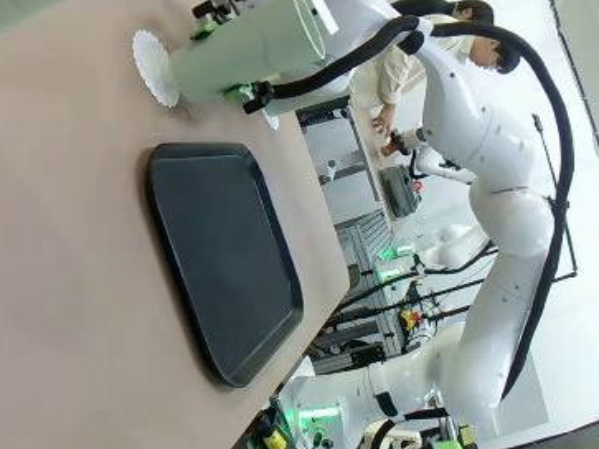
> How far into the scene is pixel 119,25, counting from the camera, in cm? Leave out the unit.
65.5
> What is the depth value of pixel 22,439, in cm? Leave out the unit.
30.6
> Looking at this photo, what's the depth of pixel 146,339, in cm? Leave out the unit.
48.4
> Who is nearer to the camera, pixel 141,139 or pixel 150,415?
pixel 150,415
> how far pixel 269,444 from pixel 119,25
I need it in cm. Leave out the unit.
65.8
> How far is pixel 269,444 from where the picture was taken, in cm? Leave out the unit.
90.9
